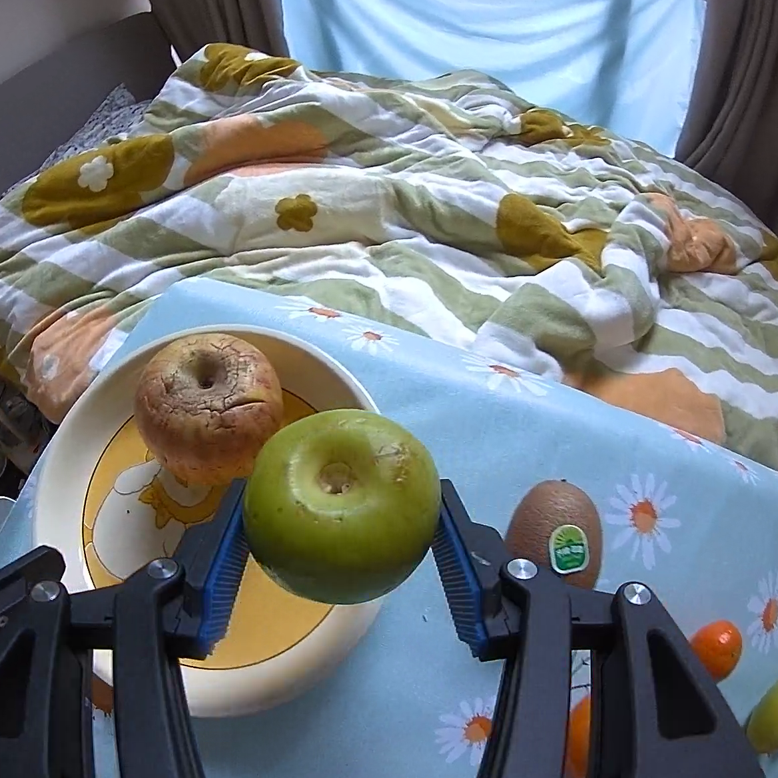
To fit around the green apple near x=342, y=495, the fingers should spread 4 cm.
